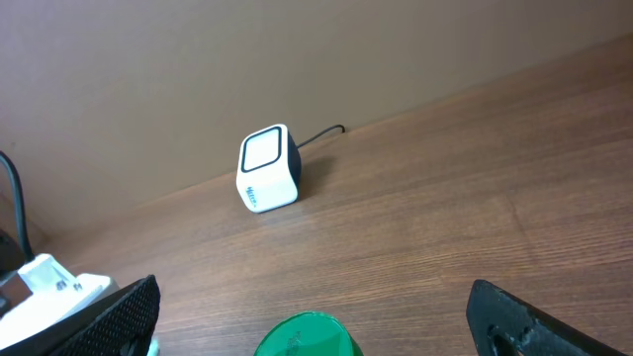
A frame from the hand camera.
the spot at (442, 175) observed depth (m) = 0.39
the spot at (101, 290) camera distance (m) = 0.24
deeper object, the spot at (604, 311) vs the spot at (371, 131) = spot at (371, 131)
